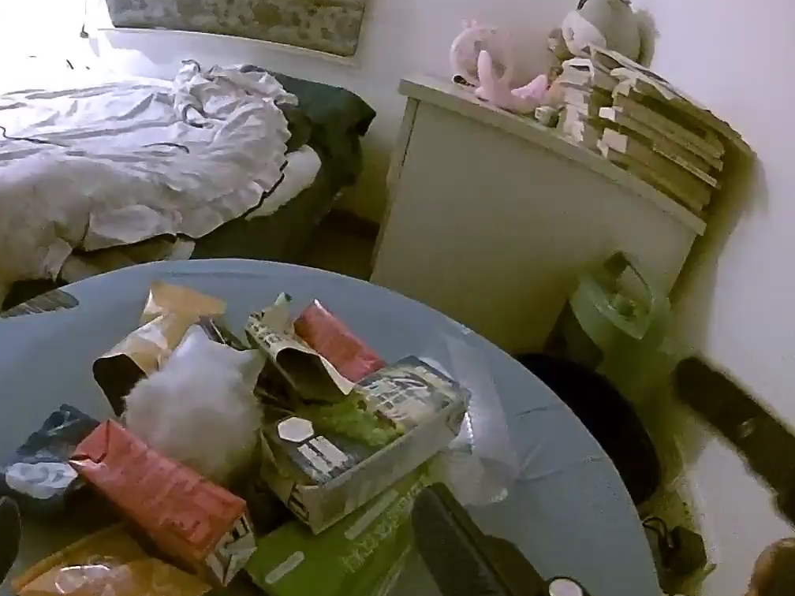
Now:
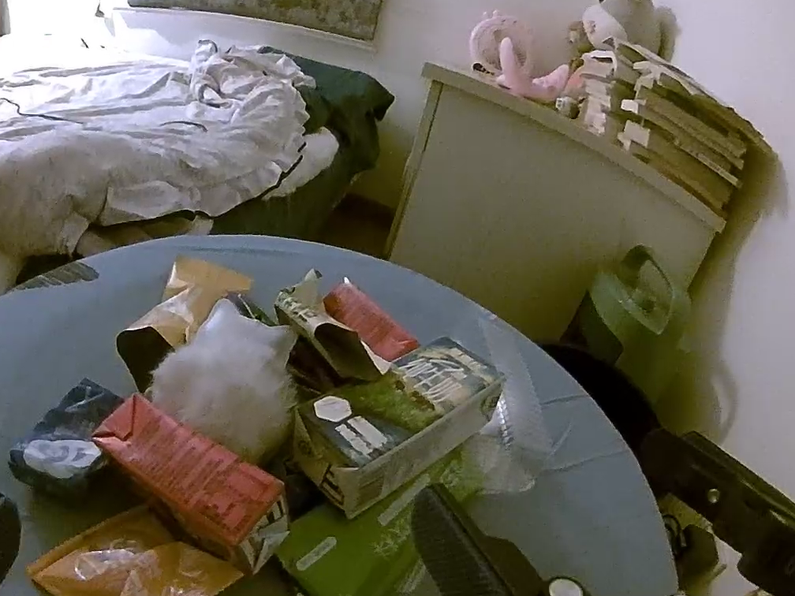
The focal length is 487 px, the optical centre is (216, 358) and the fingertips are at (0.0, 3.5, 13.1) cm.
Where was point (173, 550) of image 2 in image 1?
[146, 566]
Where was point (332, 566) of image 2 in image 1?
[300, 579]
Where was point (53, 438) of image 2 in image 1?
[34, 461]
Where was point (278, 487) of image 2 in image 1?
[240, 506]
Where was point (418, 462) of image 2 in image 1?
[383, 478]
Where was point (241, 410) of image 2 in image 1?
[208, 432]
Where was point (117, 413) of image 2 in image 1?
[91, 437]
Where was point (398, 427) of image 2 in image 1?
[360, 446]
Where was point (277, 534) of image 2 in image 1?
[244, 550]
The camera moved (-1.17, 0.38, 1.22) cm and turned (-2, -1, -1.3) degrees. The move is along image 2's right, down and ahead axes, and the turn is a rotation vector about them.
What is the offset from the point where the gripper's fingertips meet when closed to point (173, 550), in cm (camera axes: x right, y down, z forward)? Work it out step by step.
Same point in image 1: (146, 566)
Lens distortion: too large to triangulate
Depth by eye ≈ 19.3 cm
Right of the camera ≈ -1.8 cm
Down from the camera ≈ 8.1 cm
From the fingertips = (right, down, depth) - fingertips = (-1.8, 8.1, 19.3) - (0.0, 3.5, 13.1) = (-1.8, 4.6, 6.2) cm
Would the fingertips close on that exact spot? no
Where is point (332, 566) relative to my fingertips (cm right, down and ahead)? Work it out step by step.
Same point in image 1: (300, 579)
Lens distortion: too large to triangulate
Depth by eye ≈ 20.9 cm
Right of the camera ≈ 5.4 cm
Down from the camera ≈ 9.8 cm
From the fingertips = (right, down, depth) - fingertips = (5.4, 9.8, 20.9) - (0.0, 3.5, 13.1) = (5.4, 6.3, 7.8) cm
Would the fingertips close on that exact spot? no
